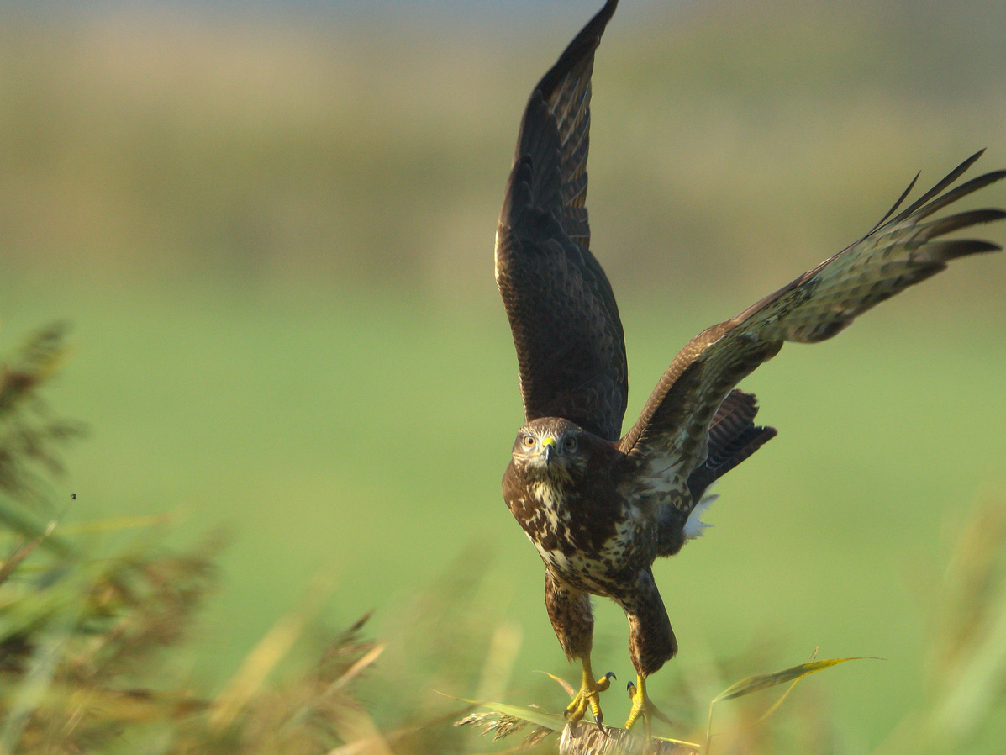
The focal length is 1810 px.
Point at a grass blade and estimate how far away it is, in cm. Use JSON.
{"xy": [777, 678], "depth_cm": 157.7}
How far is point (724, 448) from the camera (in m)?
2.296
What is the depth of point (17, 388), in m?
1.858
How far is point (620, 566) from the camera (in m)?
2.034
